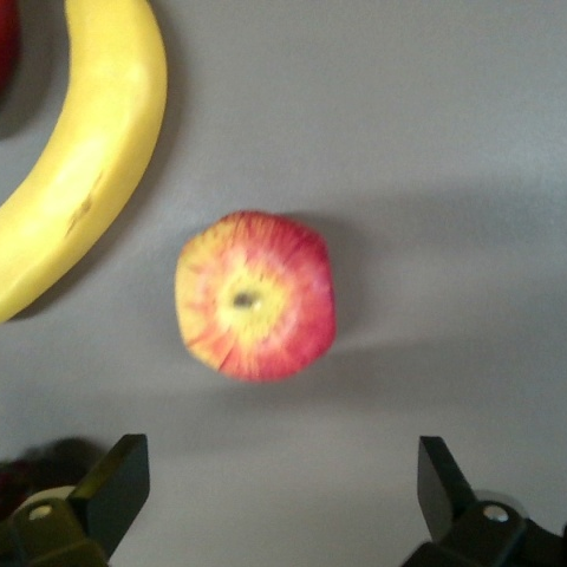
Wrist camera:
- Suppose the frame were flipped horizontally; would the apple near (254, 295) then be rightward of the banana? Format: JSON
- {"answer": "no"}
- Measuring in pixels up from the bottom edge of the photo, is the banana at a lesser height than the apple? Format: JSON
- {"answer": "no"}
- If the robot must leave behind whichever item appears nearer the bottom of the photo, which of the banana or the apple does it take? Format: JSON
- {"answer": "the banana"}
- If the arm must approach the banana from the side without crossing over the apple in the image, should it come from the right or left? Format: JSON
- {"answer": "left"}
